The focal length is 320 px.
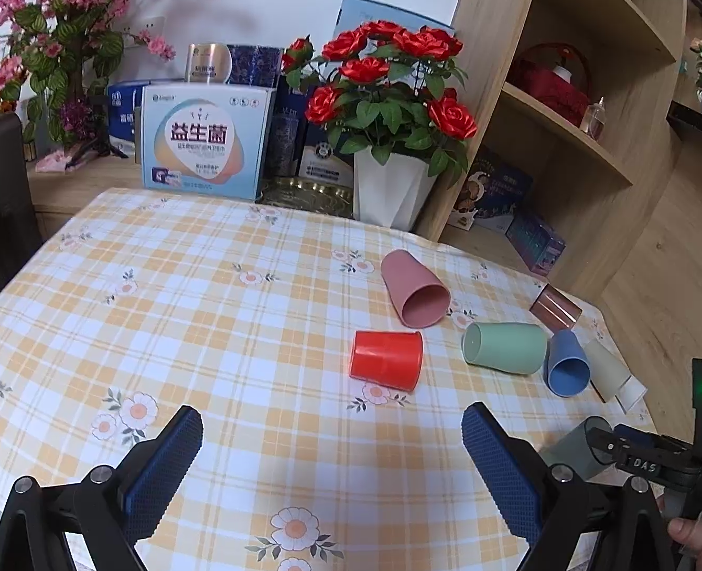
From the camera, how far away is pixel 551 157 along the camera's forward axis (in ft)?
2.619

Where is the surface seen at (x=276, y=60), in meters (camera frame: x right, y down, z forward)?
(-0.145, -0.477, 0.546)

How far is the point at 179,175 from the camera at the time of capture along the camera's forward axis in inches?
23.05

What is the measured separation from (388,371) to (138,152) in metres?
0.853

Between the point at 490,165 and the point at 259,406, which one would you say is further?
the point at 490,165

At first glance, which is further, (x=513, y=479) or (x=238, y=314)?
(x=238, y=314)

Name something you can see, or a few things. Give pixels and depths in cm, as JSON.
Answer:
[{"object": "rose vase", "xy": [390, 191], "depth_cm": 55.6}, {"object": "wooden shelf", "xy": [566, 127], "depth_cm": 44.7}]

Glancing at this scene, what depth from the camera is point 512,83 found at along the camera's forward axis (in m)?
0.618

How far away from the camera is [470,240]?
0.786 metres

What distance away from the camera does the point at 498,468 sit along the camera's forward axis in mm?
79

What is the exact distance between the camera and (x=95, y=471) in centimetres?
5.4

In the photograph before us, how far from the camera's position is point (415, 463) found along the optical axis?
27.1 centimetres

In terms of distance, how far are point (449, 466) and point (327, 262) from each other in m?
0.328

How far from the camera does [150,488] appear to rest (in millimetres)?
60

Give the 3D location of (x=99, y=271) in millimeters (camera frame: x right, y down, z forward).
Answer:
(-337, -28, 340)

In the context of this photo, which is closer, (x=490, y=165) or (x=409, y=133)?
(x=409, y=133)

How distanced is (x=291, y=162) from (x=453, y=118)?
0.453 m

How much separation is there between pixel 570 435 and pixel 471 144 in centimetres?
45.5
